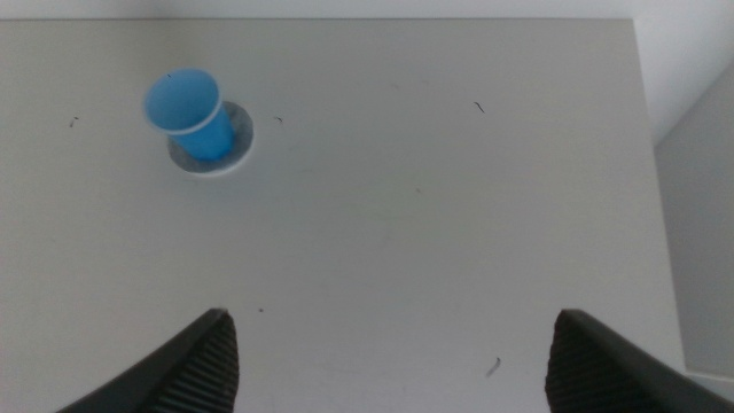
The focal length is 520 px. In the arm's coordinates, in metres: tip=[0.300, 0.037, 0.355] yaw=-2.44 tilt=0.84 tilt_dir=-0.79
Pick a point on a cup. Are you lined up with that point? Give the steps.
Cup: pixel (189, 115)
Going straight down, the gripper lands: below the picture
Offset right in the picture ≈ -0.193 m
Offset up in the picture ≈ 0.274 m
Picture right, in the arm's axes = (cos(yaw), sin(yaw)) = (cos(-2.44), sin(-2.44)) = (-0.764, -0.645)
Picture up, in the arm's axes = (-sin(yaw), cos(yaw)) = (0.645, -0.764)
Move = offset right * picture right + offset up * picture up = -0.193 * (-0.764, -0.645) + 0.274 * (0.645, -0.764) = (0.324, -0.085) m
Target = tip + move = (0.300, 0.037) + (0.324, -0.085) = (0.624, -0.048) m
Distance to move = sqrt(0.324^2 + (-0.085)^2) = 0.335 m
Lined up (within 0.02 m)? 0.335 >= 0.02, so no
